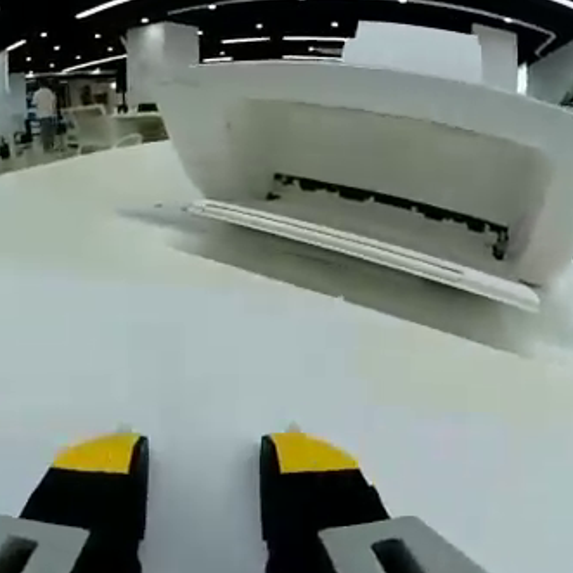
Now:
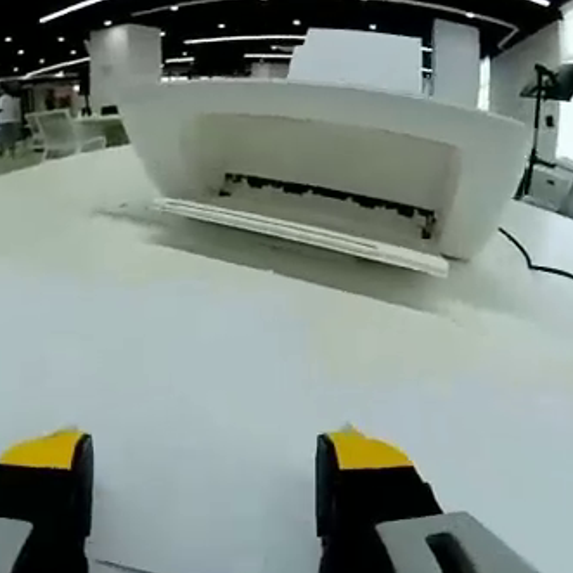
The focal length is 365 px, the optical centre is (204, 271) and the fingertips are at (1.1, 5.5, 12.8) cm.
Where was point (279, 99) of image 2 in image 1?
[336, 87]
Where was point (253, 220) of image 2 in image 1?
[305, 229]
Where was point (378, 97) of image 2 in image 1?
[448, 88]
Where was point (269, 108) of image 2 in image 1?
[325, 96]
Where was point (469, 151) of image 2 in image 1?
[557, 159]
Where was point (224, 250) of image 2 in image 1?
[269, 263]
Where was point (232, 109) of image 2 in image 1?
[284, 96]
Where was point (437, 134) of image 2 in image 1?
[516, 134]
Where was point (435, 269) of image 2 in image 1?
[519, 299]
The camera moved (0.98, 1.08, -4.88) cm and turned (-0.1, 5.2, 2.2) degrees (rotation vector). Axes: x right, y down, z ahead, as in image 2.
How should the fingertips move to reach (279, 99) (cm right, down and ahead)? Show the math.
In image 1: (336, 87)
Lens distortion: too large to triangulate
Depth ≈ 27.7 cm
Right of the camera ≈ 6.3 cm
Down from the camera ≈ -14.5 cm
Offset = (right, down, depth) − fingertips = (6.3, -14.5, 27.7) − (1.1, 5.5, 12.8) = (5.2, -20.0, 14.9) cm
If I closed now, would that point be between the fingertips? no
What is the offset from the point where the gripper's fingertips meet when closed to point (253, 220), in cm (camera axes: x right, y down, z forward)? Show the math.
In image 1: (305, 229)
Lens distortion: too large to triangulate
Depth ≈ 29.6 cm
Right of the camera = (x − centre x) × depth / focal length = (253 − 204) × 29.6 / 365 = 4.0 cm
Down from the camera = (y − centre y) × depth / focal length = (220 − 271) × 29.6 / 365 = -4.1 cm
Offset = (right, down, depth) − fingertips = (4.0, -4.1, 29.6) − (1.1, 5.5, 12.8) = (2.9, -9.6, 16.8) cm
If I closed now, would that point be between the fingertips? no
